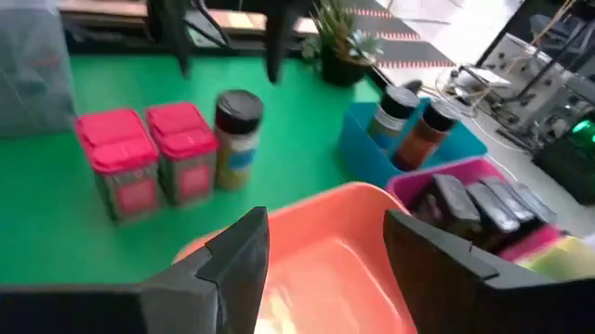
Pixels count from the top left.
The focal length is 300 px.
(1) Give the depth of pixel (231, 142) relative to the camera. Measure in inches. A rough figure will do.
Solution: 11 inches
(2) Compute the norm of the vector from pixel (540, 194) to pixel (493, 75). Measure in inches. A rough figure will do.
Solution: 57 inches
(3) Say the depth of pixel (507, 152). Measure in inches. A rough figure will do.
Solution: 92 inches
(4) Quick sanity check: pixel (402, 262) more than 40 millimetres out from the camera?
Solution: yes
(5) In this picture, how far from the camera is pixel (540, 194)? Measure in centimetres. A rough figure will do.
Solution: 208 centimetres
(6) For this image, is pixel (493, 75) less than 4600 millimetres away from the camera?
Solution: yes
